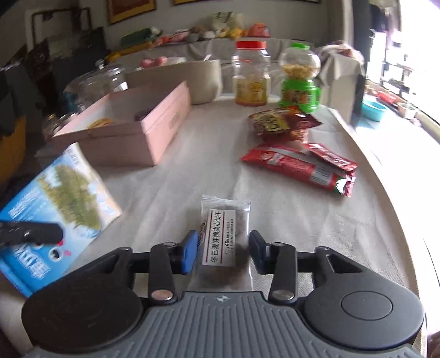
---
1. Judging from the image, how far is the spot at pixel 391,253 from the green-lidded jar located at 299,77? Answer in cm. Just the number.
35.9
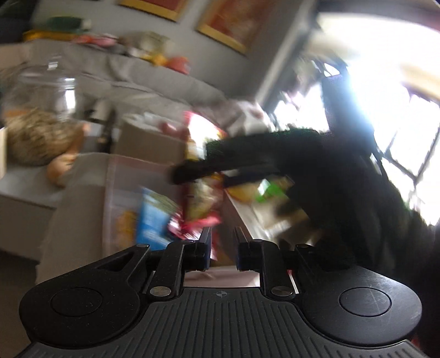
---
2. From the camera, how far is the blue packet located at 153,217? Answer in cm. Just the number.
24.4
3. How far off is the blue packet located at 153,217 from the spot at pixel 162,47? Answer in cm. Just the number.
199.3
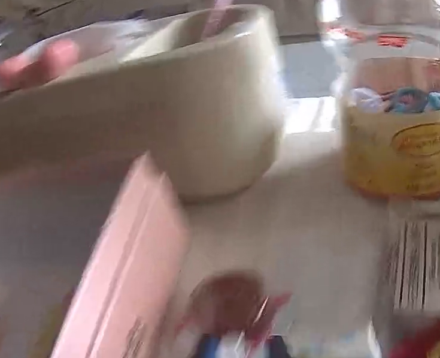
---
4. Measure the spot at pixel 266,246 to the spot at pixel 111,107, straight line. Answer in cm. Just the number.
12.1
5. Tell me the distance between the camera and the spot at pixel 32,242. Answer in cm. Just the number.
27.9
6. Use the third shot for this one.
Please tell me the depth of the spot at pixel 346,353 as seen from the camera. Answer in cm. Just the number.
18.3
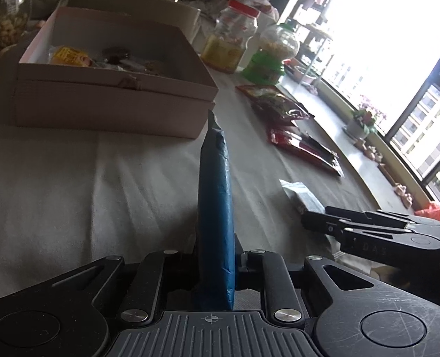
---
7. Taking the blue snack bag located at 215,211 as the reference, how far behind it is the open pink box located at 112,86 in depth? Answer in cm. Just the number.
10.1
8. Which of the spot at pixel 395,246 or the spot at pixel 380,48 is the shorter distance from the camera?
spot at pixel 395,246
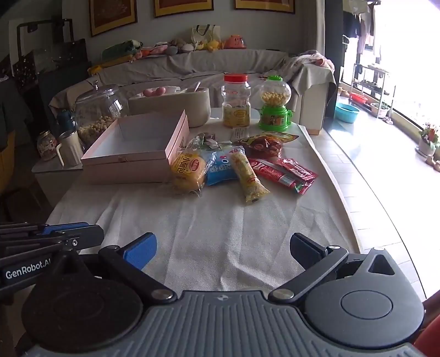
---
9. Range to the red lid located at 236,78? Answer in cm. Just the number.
47.4
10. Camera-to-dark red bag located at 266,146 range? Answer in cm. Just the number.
40.4
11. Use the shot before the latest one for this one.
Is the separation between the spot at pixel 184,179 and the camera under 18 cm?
no
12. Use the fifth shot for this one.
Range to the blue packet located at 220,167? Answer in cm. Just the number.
37.7
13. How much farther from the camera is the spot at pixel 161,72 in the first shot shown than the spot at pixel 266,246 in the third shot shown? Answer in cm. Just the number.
13.8
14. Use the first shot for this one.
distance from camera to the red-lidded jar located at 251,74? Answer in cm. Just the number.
38.0
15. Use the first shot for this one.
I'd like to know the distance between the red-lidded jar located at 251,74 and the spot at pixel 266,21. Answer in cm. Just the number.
194.1
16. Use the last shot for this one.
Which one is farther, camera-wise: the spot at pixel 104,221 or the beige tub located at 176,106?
beige tub located at 176,106
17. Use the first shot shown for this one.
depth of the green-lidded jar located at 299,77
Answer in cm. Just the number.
35.4
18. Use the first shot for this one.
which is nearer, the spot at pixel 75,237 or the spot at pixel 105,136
spot at pixel 75,237
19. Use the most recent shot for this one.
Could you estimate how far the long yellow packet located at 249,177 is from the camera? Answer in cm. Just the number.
33.5
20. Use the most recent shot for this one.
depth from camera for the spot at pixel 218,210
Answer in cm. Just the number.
31.3
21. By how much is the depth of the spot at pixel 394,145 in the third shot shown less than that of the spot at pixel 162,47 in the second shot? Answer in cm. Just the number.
140.2
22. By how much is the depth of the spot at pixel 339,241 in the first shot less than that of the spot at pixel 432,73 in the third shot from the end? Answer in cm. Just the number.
5.5
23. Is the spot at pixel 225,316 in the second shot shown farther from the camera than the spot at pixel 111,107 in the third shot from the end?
no
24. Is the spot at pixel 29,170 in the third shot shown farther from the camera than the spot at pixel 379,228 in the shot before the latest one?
yes
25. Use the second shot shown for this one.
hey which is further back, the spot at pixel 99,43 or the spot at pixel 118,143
spot at pixel 99,43
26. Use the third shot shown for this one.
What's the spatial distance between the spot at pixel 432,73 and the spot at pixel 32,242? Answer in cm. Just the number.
26.3
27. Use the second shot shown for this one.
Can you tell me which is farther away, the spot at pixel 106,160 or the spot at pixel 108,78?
spot at pixel 108,78
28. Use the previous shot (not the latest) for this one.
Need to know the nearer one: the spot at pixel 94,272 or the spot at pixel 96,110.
spot at pixel 94,272
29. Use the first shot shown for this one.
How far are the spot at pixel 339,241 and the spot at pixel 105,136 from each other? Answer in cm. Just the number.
29.9
